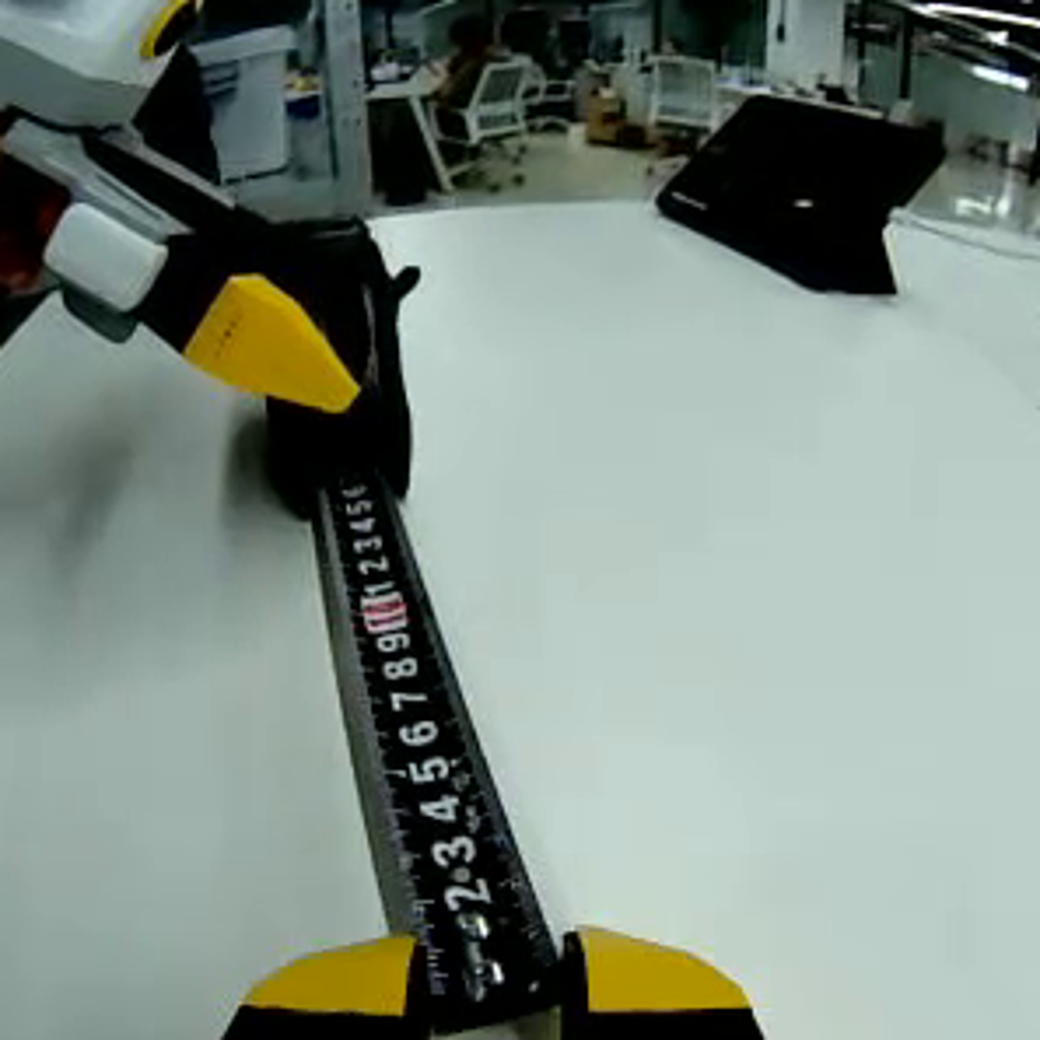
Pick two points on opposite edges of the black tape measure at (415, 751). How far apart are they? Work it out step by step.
Real size ~ 2.4 cm
Edge pixels: (358, 773), (469, 732)
Apparent size = sqrt((469 - 358)**2 + (773 - 732)**2) = 118 px
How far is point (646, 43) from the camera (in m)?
4.54
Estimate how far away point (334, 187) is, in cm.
96.5
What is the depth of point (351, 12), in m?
0.78
